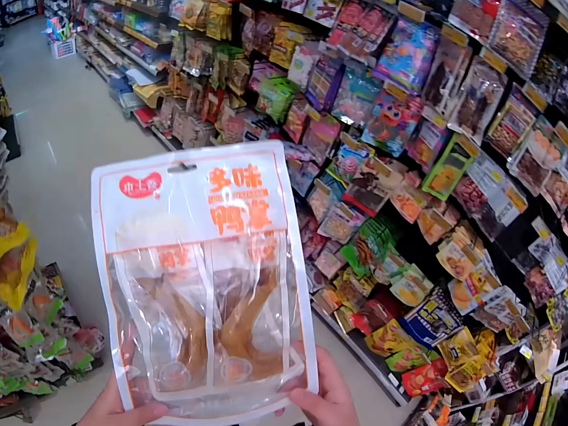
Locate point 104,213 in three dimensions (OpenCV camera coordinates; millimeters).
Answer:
(-164, 1, 236)

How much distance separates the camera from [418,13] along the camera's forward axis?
2.240ft

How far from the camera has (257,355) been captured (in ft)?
0.801

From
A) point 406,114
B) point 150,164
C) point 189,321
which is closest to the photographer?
point 189,321

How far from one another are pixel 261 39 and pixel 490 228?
129.6 cm

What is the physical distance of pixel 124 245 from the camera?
23.6 centimetres

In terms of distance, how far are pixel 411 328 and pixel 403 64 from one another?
1082mm

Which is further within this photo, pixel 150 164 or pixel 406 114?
pixel 406 114

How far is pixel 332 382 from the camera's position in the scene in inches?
10.37

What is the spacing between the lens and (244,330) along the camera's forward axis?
9.67 inches

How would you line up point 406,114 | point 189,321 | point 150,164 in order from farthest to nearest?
point 406,114 > point 150,164 > point 189,321

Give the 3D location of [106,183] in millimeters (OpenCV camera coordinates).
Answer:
(-168, -29, 244)

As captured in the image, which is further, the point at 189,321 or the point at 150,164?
the point at 150,164

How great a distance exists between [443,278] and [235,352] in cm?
132.0

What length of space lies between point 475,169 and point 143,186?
1.068 m

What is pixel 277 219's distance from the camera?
27.8cm

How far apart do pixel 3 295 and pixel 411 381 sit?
1.717m

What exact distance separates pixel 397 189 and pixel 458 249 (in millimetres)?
341

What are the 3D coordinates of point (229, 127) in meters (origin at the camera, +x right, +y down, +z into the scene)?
(-0.296, -0.483, 1.602)

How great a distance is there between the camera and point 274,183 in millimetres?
288

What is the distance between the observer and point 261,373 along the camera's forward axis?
248mm

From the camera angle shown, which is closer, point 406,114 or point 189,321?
point 189,321

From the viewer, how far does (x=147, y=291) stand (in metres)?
0.231
